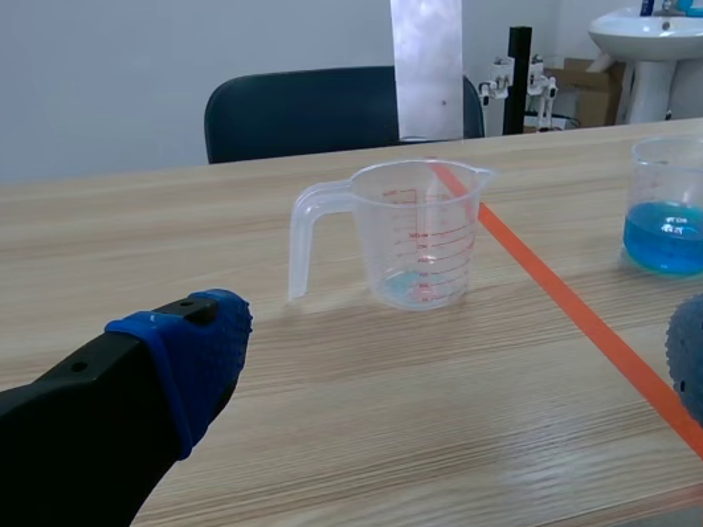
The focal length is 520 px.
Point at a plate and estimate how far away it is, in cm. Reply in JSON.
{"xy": [428, 64], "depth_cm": 33.7}
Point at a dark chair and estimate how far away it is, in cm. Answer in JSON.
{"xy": [314, 115], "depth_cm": 81.9}
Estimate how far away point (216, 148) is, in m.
0.770
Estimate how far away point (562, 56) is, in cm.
278.4
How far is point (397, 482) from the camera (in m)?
0.256
